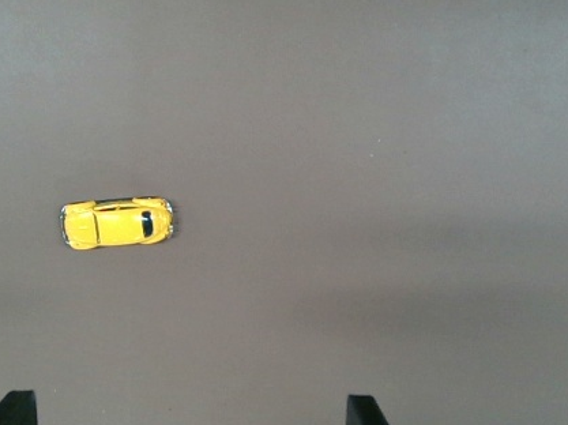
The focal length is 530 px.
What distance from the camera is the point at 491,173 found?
55.8 cm

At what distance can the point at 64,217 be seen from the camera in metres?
0.505

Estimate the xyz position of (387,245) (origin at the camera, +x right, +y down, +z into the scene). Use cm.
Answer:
(10.6, 3.5, 56.0)

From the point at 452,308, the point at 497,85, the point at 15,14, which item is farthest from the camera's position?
the point at 452,308

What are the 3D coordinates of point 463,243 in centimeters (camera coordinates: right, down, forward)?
(18.5, 3.2, 56.8)

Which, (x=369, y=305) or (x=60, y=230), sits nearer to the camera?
(x=60, y=230)

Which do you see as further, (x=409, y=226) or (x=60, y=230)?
(x=409, y=226)

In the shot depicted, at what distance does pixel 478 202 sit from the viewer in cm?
56.2

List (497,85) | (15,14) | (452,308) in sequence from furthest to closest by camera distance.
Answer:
(452,308), (497,85), (15,14)

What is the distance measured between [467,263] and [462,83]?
0.606ft

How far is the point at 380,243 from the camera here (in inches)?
22.01

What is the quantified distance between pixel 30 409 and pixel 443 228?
483 mm

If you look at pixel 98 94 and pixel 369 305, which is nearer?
pixel 98 94

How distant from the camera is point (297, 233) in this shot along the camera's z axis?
548mm

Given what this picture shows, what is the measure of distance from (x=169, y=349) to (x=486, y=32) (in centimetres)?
45.5

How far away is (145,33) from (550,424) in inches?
23.86

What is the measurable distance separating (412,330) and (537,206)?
182 mm

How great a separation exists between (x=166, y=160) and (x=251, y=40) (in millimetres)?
143

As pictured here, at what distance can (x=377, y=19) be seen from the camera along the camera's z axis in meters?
0.519

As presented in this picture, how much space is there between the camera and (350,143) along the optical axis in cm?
53.7

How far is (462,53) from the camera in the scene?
0.533 meters

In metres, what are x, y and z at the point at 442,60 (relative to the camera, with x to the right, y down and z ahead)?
(0.153, -0.149, 0.533)

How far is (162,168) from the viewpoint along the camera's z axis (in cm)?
52.2
